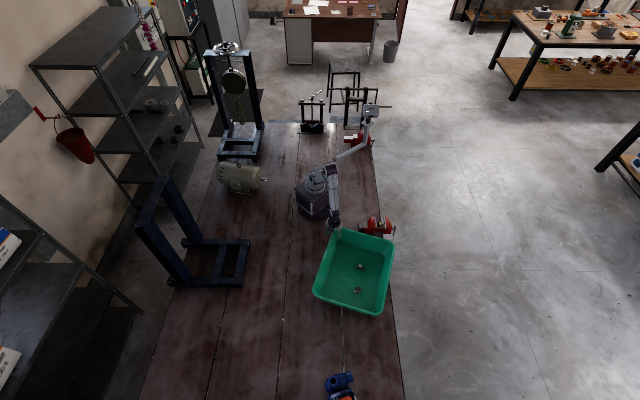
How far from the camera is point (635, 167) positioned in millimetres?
3171

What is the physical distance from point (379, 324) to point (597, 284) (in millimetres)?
2261

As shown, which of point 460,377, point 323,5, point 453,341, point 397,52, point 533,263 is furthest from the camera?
point 397,52

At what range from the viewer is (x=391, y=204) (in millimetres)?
3144

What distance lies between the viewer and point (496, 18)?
18.460ft

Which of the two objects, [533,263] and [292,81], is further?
[292,81]

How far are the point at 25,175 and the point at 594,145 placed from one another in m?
5.482

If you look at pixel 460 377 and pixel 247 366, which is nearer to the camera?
pixel 247 366

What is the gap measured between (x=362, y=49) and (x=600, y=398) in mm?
5198

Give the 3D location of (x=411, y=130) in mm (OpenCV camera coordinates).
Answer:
(1156, -878, 3903)

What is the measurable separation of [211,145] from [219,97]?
1534 mm

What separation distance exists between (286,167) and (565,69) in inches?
181.05

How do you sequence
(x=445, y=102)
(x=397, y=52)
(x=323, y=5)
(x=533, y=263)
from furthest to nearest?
(x=397, y=52)
(x=323, y=5)
(x=445, y=102)
(x=533, y=263)

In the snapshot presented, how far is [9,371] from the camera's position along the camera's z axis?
1446 mm

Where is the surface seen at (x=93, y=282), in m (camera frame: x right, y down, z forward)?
(-1.831, 0.667, 2.498)

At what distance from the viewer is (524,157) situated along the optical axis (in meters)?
3.596

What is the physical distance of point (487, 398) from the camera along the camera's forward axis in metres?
2.085

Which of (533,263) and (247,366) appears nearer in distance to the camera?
(247,366)

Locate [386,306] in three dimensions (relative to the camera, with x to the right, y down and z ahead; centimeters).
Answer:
(36.0, 57.6, 167.2)

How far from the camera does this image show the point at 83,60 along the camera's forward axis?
6.335ft

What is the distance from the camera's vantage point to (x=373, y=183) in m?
2.243

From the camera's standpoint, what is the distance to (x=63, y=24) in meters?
2.184

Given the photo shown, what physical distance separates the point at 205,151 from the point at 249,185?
72.55 inches
